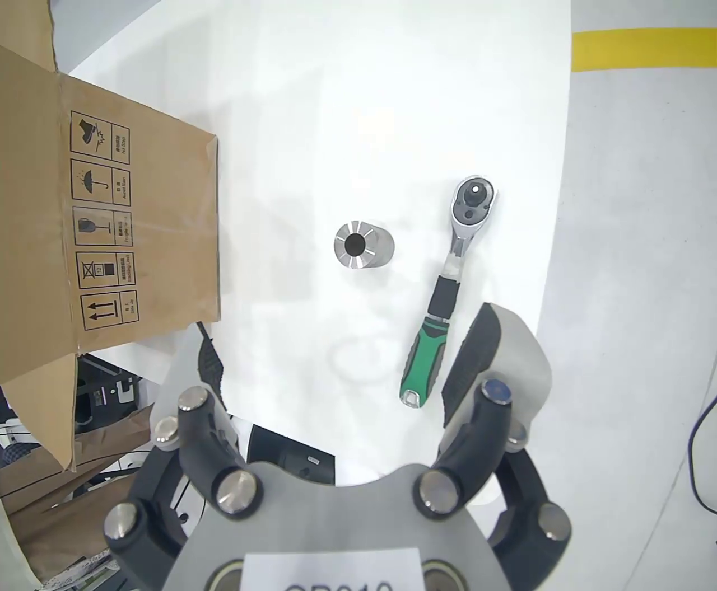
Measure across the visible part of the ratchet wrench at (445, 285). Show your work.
True size ≈ 19.9 cm
Opposite edges: (406, 404), (481, 177)
Apparent size = √((481 − 406)² + (404 − 177)²) = 239 px
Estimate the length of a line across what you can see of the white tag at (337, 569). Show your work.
True size ≈ 3.3 cm
Opposite edges: (243, 569), (421, 569)
Apparent size = 421 − 243 = 178 px
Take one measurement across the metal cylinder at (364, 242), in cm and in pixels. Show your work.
True size ≈ 3.6 cm
Opposite edges: (364, 221), (364, 267)
Apparent size = 267 − 221 = 46 px
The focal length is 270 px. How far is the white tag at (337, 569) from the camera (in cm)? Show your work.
Depth = focal length × true size / apparent size = 270 × 3.3 / 178 = 5.0 cm
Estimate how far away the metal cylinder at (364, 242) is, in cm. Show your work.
Depth = focal length × true size / apparent size = 270 × 3.6 / 46 = 21.1 cm
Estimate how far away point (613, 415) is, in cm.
63.8
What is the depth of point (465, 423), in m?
0.073
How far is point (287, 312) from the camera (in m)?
0.320
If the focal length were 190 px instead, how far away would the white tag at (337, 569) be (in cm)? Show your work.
Depth = focal length × true size / apparent size = 190 × 3.3 / 178 = 3.5 cm
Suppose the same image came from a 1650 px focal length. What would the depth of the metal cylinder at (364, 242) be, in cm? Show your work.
Depth = focal length × true size / apparent size = 1650 × 3.6 / 46 = 129.1 cm
